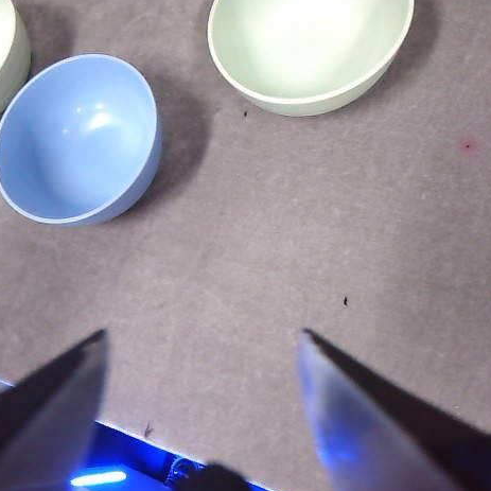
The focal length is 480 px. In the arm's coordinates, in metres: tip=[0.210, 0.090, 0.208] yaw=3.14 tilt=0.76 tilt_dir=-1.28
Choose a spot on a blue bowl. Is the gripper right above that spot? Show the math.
Blue bowl: pixel (77, 141)
Spot straight below the gripper: (283, 388)
Gap right in the image ≈ -0.166 m
Gap up in the image ≈ 0.208 m
Image right, in the arm's axes = (cos(yaw), sin(yaw)) = (cos(3.14), sin(3.14)) = (-1.000, 0.002)
Image up, in the arm's axes = (-sin(yaw), cos(yaw)) = (-0.002, -1.000)
Move = gap right · image right + gap up · image up = -0.166 · (-1.000, 0.002) + 0.208 · (-0.002, -1.000) = (0.166, -0.208) m
New position = tip + move = (0.210, 0.090) + (0.166, -0.208) = (0.376, -0.118) m
Length of the move = √(0.166² + (-0.208)²) = 0.266 m
Lined up (within 0.02 m)? 0.266 ≥ 0.02, so no
